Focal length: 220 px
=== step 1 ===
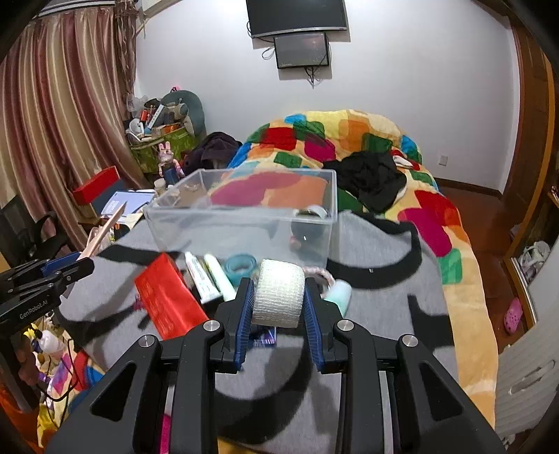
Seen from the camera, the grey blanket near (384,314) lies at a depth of nineteen centimetres.
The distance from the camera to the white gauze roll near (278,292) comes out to ten centimetres.
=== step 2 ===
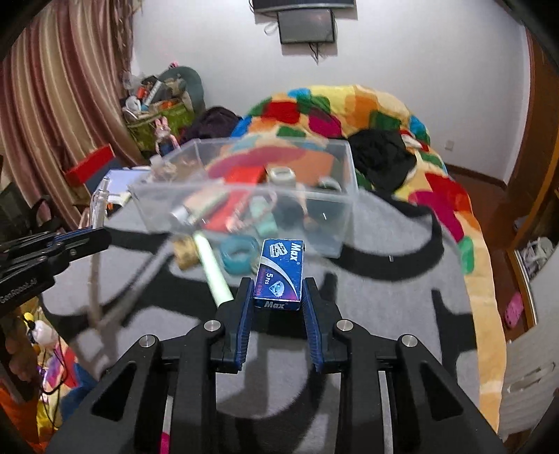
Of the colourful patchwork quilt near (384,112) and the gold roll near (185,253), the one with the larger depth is the colourful patchwork quilt.
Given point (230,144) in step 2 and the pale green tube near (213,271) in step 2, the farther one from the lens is point (230,144) in step 2.
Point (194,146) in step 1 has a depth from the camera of one hundred seventy-eight centimetres.
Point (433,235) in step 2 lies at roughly twenty-two centimetres from the camera.
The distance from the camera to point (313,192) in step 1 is thirty-six centimetres.
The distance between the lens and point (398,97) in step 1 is one hundred twenty-five centimetres.
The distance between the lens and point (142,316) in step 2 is sixteen centimetres.
